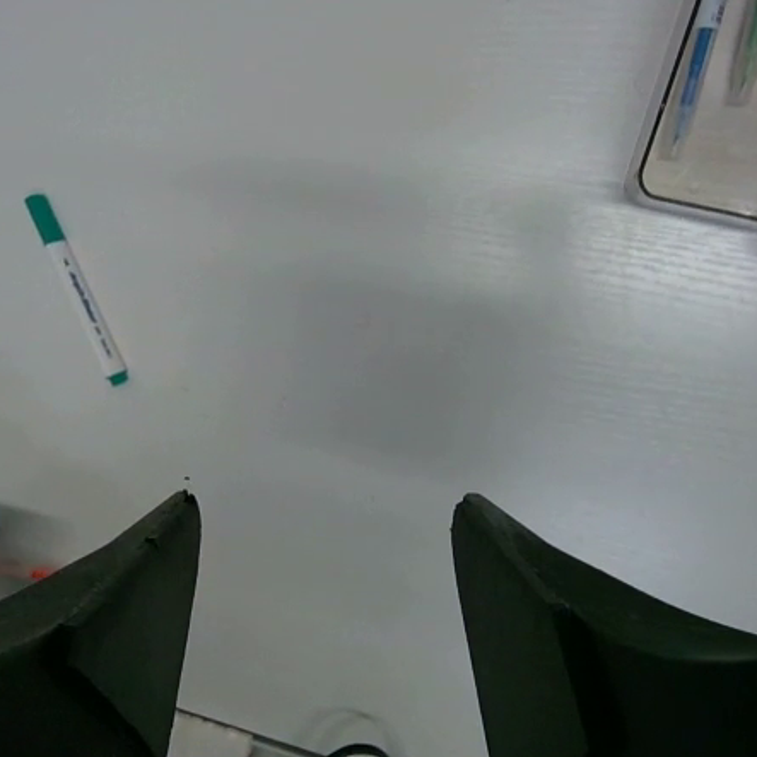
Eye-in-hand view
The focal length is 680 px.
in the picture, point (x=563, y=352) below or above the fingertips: above
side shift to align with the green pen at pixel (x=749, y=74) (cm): 18.4 to the right
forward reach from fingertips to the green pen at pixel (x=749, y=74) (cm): 21.7
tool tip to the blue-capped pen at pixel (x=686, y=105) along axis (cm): 21.7
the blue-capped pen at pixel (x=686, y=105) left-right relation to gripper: right
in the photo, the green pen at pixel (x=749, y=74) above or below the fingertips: above
